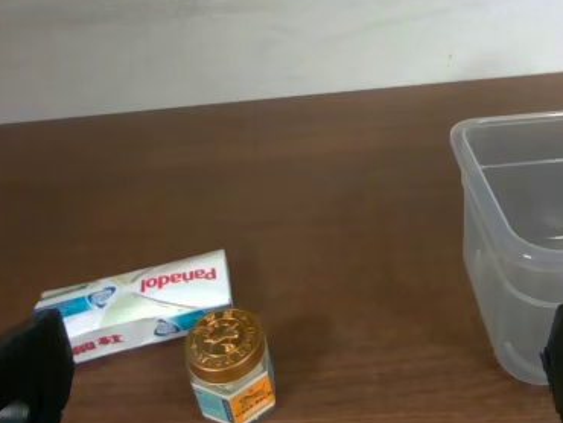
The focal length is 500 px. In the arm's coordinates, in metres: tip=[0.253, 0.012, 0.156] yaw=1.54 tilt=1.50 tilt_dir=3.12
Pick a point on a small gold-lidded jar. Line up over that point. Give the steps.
Small gold-lidded jar: at (229, 361)
Where the gripper would land: below the image
Offset right in the image ≈ -0.052 m
Offset up in the image ≈ 0.088 m
Image right, in the arm's axes = (cos(yaw), sin(yaw)) = (cos(1.54), sin(1.54)) = (0.031, 1.000)
Image up, in the arm's axes = (-sin(yaw), cos(yaw)) = (-1.000, 0.031)
Move = offset right × image right + offset up × image up = -0.052 × (0.031, 1.000) + 0.088 × (-1.000, 0.031) = (-0.090, -0.049) m
Target = tip + move = (0.253, 0.012) + (-0.090, -0.049) = (0.163, -0.037) m
Length of the move = √((-0.090)² + (-0.049)²) = 0.102 m
Lined up before moving (within 0.02 m)? 0.102 ≥ 0.02, so no
